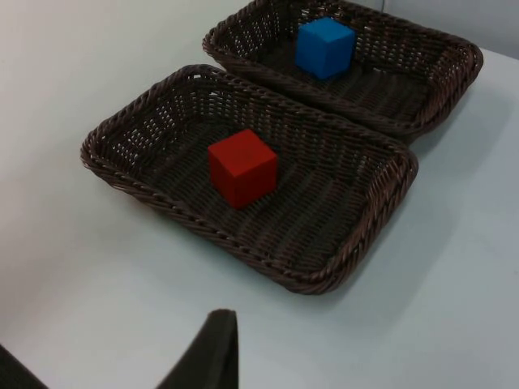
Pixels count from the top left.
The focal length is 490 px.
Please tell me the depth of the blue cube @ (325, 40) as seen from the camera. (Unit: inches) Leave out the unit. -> 23
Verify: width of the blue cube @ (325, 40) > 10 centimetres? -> no
